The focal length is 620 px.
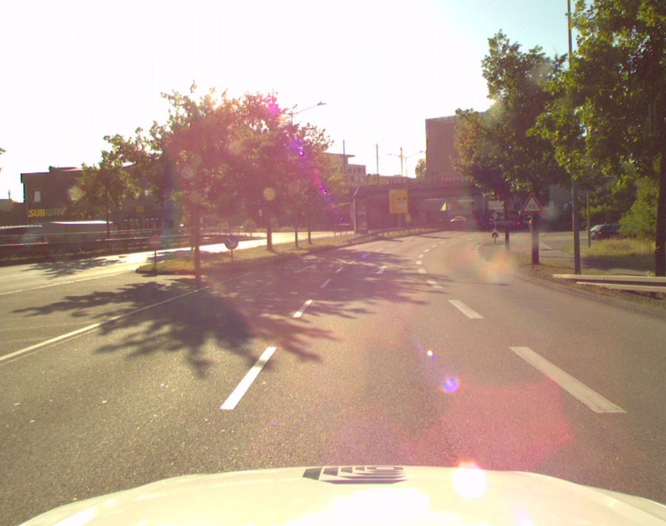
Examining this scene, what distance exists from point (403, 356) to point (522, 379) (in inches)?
67.0

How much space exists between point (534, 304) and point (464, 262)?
17910 millimetres

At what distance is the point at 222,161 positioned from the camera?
23755mm

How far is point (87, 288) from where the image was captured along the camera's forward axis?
56.9ft

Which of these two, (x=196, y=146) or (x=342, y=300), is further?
(x=196, y=146)

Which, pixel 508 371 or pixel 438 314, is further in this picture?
pixel 438 314

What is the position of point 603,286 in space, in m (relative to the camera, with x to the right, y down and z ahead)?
(6.55, 0.56, 14.78)

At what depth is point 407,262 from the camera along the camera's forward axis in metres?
30.4

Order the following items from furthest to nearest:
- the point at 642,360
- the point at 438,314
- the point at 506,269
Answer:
1. the point at 506,269
2. the point at 438,314
3. the point at 642,360

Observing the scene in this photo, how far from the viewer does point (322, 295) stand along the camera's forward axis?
15.2 metres

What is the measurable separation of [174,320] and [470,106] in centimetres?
1811

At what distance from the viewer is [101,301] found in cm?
1395

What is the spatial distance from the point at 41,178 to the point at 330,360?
5564 centimetres

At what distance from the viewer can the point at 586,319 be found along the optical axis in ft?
35.0

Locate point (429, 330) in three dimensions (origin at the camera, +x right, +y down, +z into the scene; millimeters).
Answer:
(1542, 1038, 9758)

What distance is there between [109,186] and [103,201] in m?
1.31

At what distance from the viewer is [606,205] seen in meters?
67.1

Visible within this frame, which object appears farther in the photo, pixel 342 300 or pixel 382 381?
pixel 342 300

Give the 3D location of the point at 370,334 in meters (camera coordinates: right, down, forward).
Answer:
(0.58, 1.06, 9.35)

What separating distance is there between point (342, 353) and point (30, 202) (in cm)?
5673

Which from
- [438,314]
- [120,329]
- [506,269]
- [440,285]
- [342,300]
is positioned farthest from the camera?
[506,269]

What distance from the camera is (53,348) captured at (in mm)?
8520

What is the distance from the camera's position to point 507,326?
32.8ft
